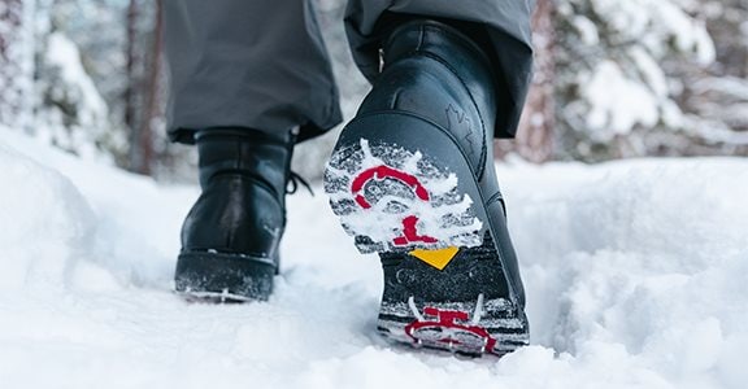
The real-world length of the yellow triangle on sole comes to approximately 2.7 cm.
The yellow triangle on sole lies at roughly 63.5 cm from the camera.
